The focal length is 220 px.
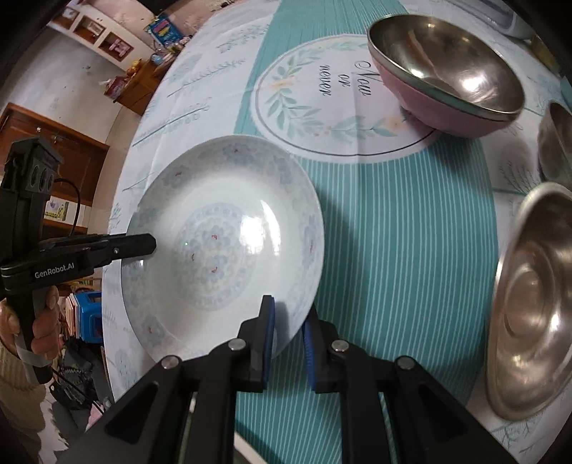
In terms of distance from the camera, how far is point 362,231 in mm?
141

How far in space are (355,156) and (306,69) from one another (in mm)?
128

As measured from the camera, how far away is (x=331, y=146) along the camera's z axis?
0.156 meters

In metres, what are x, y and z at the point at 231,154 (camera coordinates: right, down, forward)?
(-0.039, -0.064, 0.141)

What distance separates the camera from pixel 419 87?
8.1 cm

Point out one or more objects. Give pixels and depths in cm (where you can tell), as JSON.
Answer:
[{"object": "pink bowl", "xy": [446, 71]}, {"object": "plate", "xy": [222, 232], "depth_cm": 15.4}, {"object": "teal striped runner", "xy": [393, 232], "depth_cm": 13.3}]

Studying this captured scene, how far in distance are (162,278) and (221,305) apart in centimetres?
6.1

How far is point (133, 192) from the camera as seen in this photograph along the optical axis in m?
0.255

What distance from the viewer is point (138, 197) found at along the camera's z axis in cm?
24.6

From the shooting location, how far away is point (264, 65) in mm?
200

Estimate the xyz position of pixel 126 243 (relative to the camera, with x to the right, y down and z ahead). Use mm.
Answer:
(-129, -2, 140)

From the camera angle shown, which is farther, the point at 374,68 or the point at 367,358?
the point at 374,68

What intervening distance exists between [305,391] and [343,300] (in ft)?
0.253

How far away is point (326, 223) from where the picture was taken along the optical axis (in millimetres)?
151

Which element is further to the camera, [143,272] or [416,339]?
[143,272]

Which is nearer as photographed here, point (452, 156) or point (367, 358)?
point (367, 358)

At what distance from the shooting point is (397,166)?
0.137m

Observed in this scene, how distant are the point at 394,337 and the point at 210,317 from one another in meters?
0.130
